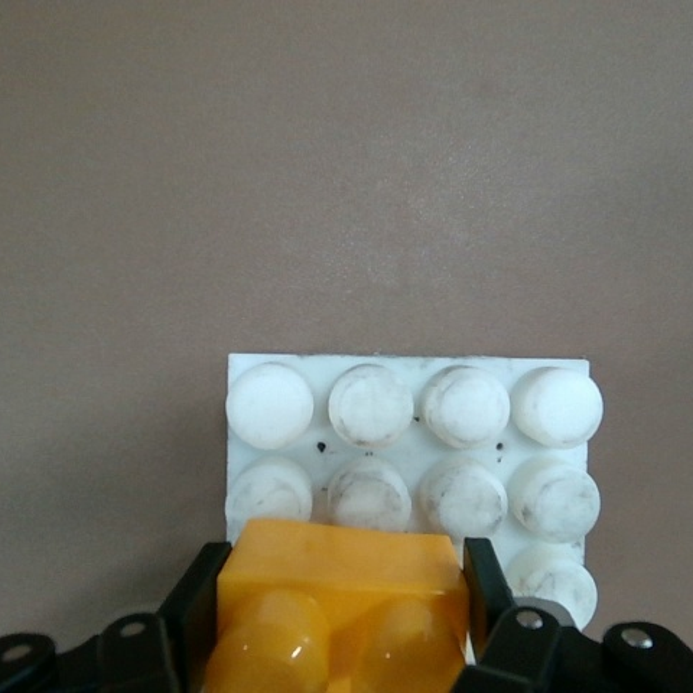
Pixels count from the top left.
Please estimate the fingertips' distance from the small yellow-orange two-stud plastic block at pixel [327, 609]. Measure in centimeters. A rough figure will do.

About 3 cm.

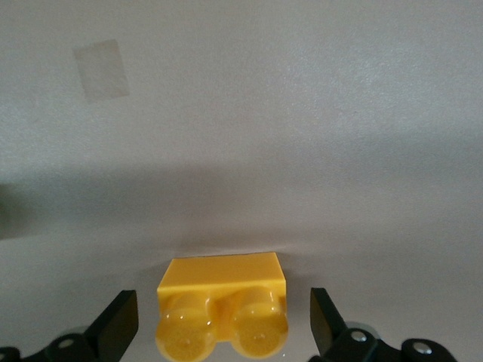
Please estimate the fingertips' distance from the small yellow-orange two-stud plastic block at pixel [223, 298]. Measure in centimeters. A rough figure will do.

About 2 cm.

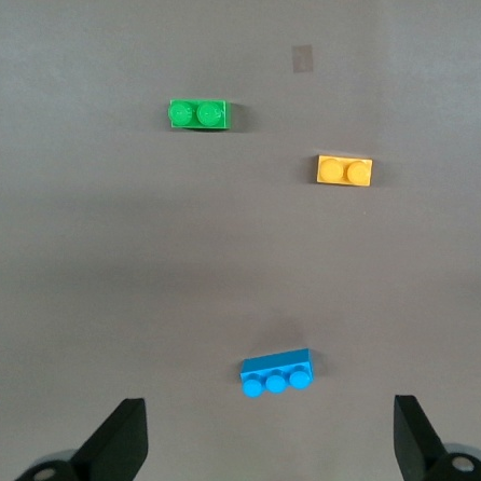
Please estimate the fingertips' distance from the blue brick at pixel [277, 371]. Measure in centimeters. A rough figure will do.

About 41 cm.

